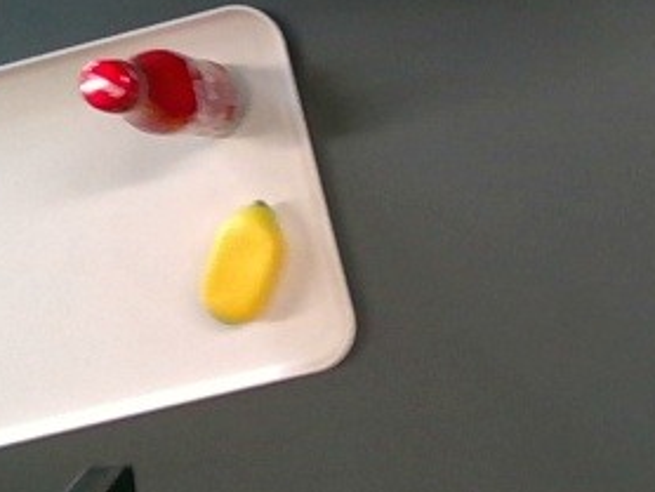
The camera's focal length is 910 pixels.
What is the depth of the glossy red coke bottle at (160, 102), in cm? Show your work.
True size ~ 4.7 cm
Opposite edges: (159, 133), (163, 51)
Size in the image = sqrt((163 - 159)**2 + (133 - 51)**2) = 82 px
Distance from the camera = focal length * true size / size in the image = 910 * 4.7 / 82 = 52.2 cm
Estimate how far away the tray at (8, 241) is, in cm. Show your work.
True size ~ 26.7 cm
Opposite edges: (23, 61), (114, 417)
Size in the image = sqrt((114 - 23)**2 + (417 - 61)**2) = 367 px
Distance from the camera = focal length * true size / size in the image = 910 * 26.7 / 367 = 66.2 cm
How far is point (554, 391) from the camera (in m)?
0.650
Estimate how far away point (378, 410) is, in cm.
65.4
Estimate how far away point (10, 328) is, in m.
0.660
